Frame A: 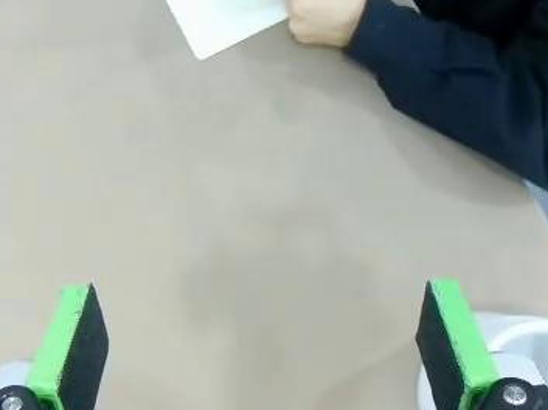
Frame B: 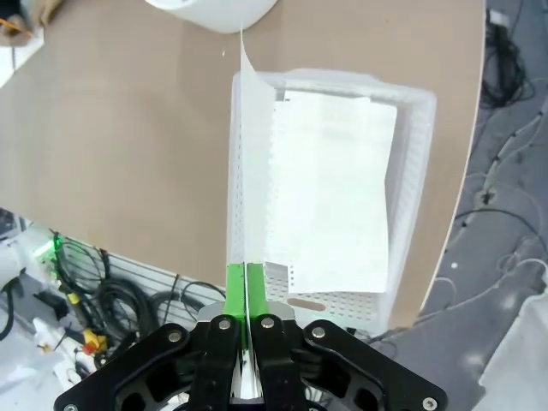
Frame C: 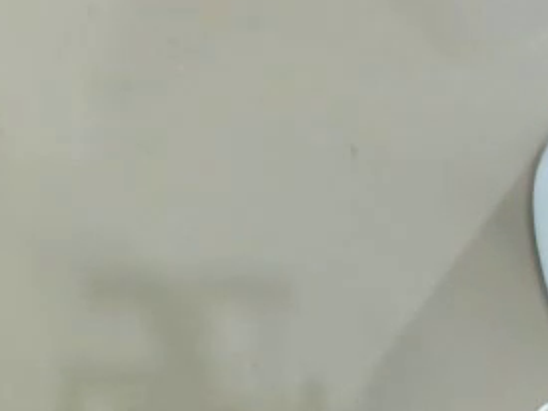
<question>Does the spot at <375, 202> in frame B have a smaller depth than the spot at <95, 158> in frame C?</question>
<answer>no</answer>
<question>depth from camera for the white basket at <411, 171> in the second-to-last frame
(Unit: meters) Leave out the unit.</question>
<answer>0.330</answer>
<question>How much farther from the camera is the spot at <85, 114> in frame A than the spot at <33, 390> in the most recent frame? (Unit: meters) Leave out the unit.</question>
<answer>0.270</answer>
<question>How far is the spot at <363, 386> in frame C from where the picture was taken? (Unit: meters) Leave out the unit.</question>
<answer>0.283</answer>
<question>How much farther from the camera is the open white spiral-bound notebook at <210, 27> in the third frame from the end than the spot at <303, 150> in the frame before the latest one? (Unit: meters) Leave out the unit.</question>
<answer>0.158</answer>
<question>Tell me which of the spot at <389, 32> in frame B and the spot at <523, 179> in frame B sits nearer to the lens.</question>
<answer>spot at <389, 32> in frame B</answer>
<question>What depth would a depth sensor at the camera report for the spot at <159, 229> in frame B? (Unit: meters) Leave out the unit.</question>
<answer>0.495</answer>
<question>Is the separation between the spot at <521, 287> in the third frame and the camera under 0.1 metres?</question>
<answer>no</answer>
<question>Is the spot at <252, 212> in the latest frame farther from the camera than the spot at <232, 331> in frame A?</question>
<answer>no</answer>
